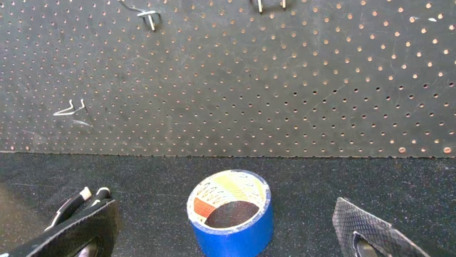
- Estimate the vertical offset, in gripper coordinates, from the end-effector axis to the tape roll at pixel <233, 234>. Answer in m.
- 0.112 metres down.
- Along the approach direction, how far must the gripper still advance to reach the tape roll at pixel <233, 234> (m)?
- 0.070 metres.
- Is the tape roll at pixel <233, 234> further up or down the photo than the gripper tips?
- Down.
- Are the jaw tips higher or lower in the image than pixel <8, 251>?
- Higher.
